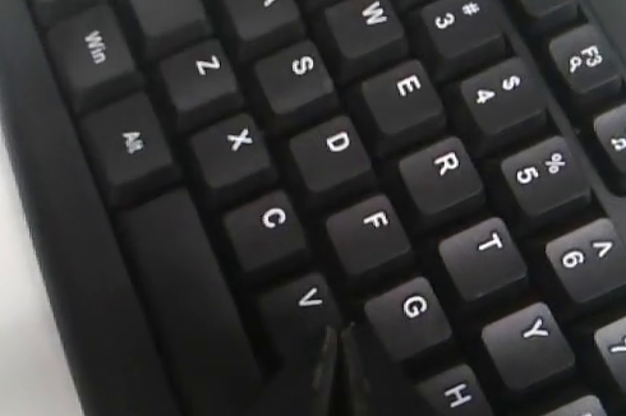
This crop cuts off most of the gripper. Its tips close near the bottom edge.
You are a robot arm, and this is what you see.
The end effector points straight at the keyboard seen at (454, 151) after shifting 1.0 inches to the right and 1.7 inches up.
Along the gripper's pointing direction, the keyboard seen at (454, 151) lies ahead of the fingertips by 1.2 inches.
